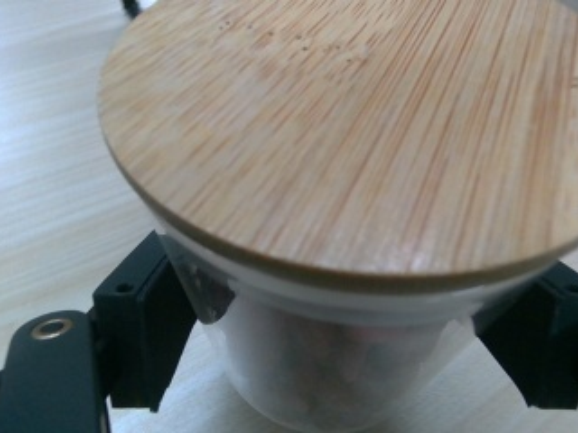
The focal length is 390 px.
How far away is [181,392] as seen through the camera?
0.488ft

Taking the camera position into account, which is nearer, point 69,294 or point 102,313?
point 102,313

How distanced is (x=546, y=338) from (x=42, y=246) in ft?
0.661

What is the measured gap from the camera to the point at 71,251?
185 mm

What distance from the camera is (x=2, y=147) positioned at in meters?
0.230

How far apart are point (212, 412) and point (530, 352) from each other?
11.1 cm

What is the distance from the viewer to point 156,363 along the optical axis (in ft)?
0.239

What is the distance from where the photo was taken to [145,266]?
76 mm

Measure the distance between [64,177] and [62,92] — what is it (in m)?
0.086

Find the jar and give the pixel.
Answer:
[331,345]

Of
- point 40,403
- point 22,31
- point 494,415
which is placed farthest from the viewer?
point 22,31

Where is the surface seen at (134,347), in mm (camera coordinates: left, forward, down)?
(27, 69, 23)

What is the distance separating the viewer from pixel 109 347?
0.068 metres

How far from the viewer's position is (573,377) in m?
0.072

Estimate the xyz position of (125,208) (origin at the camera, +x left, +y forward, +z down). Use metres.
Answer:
(0.084, 0.201, -0.004)

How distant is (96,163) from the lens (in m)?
0.222

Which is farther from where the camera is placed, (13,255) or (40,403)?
(13,255)

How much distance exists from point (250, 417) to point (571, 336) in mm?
115
